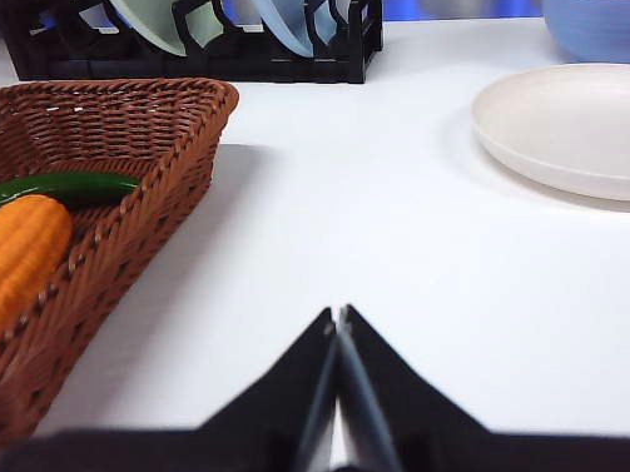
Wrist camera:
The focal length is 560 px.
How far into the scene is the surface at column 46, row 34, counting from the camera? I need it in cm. 67.7 cm
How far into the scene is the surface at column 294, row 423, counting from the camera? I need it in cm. 8.1 cm
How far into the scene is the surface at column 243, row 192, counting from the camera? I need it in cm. 41.0 cm
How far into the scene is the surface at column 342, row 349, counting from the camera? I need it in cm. 10.9 cm
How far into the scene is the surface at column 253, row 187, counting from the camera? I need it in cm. 41.6 cm
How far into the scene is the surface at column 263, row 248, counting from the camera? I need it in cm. 35.0 cm
